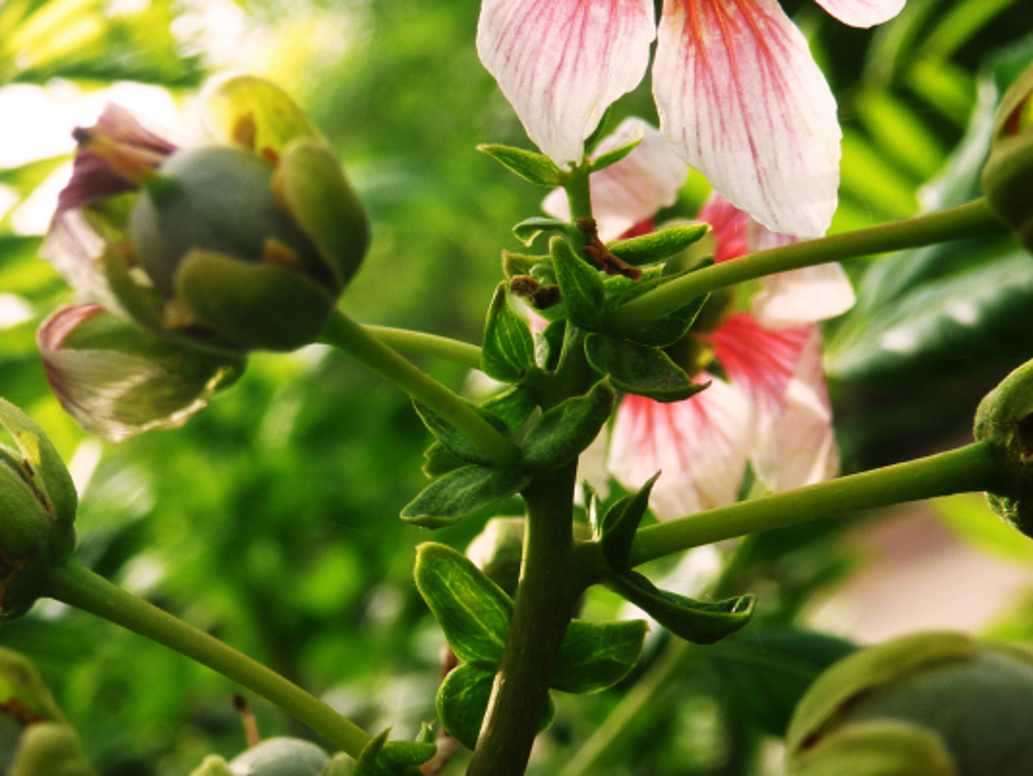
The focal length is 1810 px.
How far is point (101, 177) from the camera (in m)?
0.09
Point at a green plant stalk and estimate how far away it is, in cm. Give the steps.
Position in the image: (809, 256)
Edges: (612, 312), (993, 213)
Size in pixels = √((993 − 612)² + (312 − 213)²) = 394 px
True size ≈ 2.0 cm
Distance = focal length × true size / size in pixels = 1810 × 2.0 / 394 = 9.2 cm
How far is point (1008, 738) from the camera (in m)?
0.08
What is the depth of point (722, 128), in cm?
10.6
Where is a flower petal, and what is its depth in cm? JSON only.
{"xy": [745, 93], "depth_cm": 10.8}
